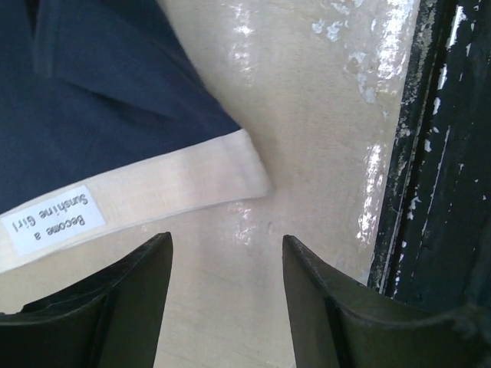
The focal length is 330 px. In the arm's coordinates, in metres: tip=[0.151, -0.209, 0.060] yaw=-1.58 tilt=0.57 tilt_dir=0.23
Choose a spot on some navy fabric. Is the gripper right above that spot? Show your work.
Navy fabric: at (58, 96)
Where the gripper would land: (243, 202)
Offset right in the picture ~ -0.106 m
Offset up in the picture ~ 0.060 m
Picture right, in the arm's axes = (cos(yaw), sin(yaw)) = (cos(-1.58), sin(-1.58)) = (-0.009, -1.000)
Picture up, in the arm's axes = (-sin(yaw), cos(yaw)) = (1.000, -0.009)
Move = offset right * picture right + offset up * picture up = -0.106 * (-0.009, -1.000) + 0.060 * (1.000, -0.009) = (0.061, 0.105) m
New position = tip + move = (0.151, -0.209) + (0.061, 0.105) = (0.212, -0.104) m
Distance to move = sqrt(0.061**2 + 0.105**2) = 0.121 m
Lined up (within 0.02 m)? 0.121 >= 0.02, so no
